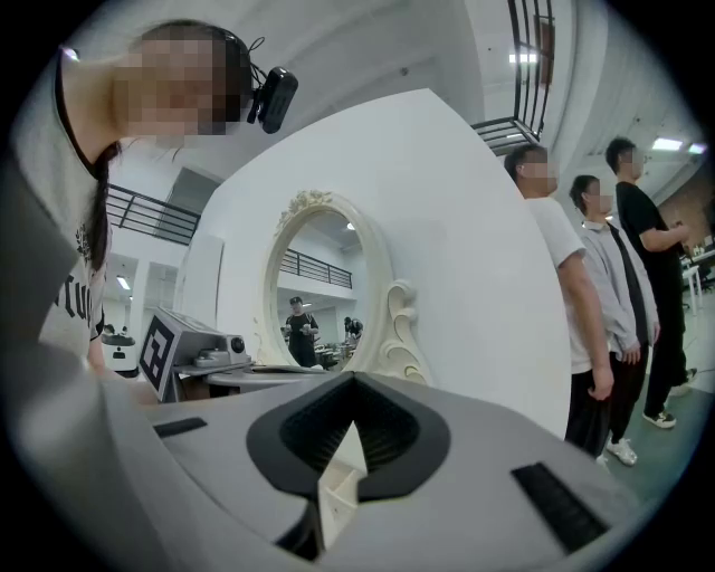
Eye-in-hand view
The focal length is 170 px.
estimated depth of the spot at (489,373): 0.255 meters.
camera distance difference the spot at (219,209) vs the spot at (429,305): 1.147 meters.
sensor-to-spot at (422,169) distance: 0.392 meters.
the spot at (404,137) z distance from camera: 0.437 meters.
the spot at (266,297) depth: 0.590 meters.
